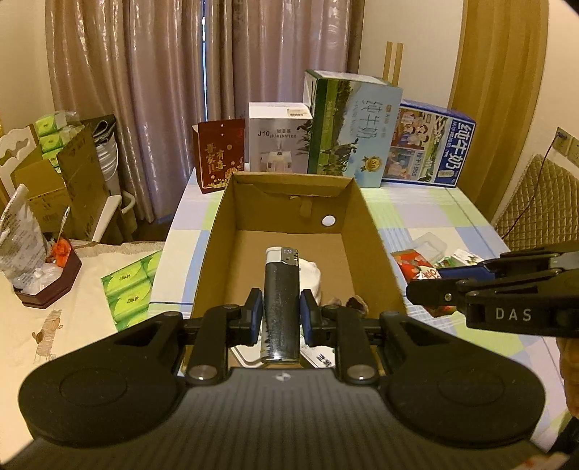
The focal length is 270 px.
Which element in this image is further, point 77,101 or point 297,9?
point 77,101

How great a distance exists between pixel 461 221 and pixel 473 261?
0.204 metres

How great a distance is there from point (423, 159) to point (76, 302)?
1.131 metres

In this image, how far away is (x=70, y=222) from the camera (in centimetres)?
80.4

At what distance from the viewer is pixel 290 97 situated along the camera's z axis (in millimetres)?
1363

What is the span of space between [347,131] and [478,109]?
1.777 feet

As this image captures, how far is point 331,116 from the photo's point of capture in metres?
0.534

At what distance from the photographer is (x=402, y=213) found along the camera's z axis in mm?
602

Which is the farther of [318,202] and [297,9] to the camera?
[297,9]

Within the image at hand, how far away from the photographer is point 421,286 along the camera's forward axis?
0.163 metres

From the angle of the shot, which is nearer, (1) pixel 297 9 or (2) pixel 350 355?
(2) pixel 350 355

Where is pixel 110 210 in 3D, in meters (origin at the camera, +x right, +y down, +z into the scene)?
(-0.840, -0.085, 1.107)

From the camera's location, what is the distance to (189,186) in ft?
2.086

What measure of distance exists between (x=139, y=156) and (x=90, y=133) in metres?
0.462

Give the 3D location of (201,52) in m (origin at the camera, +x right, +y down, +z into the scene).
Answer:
(-0.421, -0.907, 1.124)

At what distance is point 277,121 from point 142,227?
1.447m

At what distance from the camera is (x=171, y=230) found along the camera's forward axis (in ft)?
1.688

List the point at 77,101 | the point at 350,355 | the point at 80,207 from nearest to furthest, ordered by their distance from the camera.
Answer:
the point at 350,355 → the point at 80,207 → the point at 77,101

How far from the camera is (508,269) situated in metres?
0.145

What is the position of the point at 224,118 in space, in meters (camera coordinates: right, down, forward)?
(-0.324, -0.608, 1.381)

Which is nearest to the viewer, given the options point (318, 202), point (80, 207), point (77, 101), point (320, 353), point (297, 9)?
point (320, 353)

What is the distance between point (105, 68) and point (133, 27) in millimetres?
276

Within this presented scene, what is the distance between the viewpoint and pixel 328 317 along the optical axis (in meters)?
0.104
